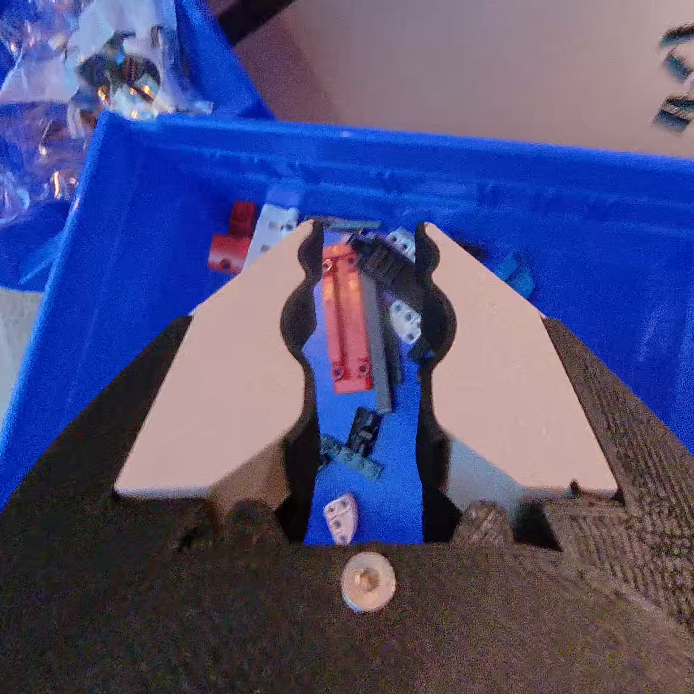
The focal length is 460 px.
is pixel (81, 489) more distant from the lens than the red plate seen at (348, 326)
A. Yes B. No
B. No
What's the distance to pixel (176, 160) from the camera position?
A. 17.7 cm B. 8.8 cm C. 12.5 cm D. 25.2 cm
D. 25.2 cm
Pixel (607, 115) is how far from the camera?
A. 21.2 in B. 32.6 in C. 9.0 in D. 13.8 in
C. 9.0 in
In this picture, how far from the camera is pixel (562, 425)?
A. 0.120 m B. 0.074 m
B. 0.074 m
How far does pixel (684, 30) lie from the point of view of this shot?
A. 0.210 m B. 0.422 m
A. 0.210 m
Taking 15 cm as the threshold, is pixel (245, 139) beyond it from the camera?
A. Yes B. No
A. Yes
